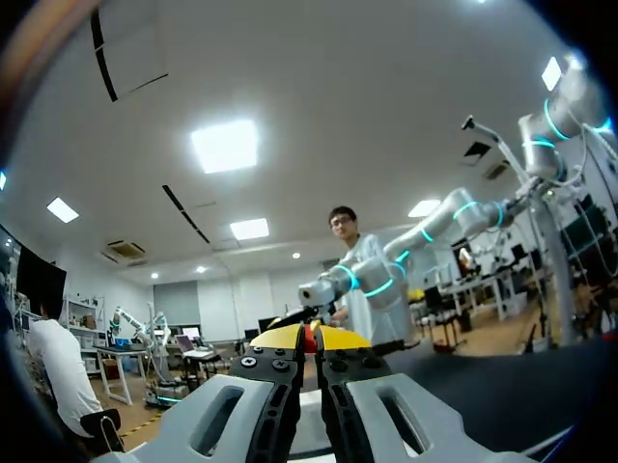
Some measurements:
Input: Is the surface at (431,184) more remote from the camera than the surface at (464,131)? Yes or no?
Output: Yes
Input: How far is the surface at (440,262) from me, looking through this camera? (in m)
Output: ~5.28m
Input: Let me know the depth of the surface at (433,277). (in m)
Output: ~5.15m
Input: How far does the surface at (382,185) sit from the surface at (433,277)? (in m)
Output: ~3.71m
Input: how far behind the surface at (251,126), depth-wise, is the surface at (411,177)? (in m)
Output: ~1.39m
